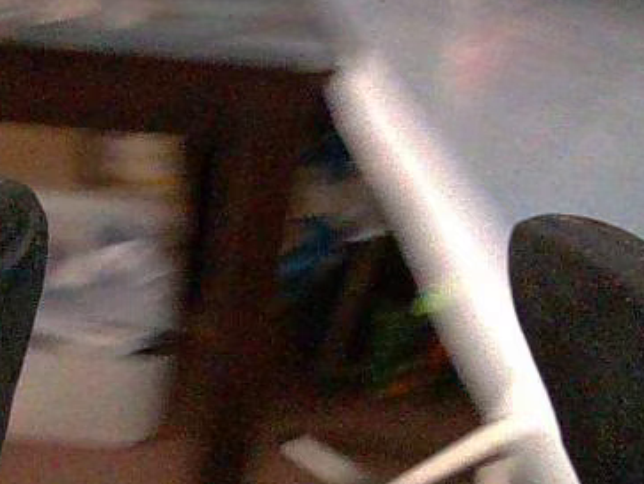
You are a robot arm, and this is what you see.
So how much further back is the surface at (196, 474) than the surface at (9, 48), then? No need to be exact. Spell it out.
three hundred twenty millimetres

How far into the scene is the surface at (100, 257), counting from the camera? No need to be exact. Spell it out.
nine hundred fifty-seven millimetres

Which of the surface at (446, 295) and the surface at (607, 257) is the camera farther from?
the surface at (446, 295)

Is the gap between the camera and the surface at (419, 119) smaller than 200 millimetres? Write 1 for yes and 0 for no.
0

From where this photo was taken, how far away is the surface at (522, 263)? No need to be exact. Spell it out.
one hundred five millimetres

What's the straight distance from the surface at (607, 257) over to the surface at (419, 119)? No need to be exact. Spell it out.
three hundred forty-two millimetres

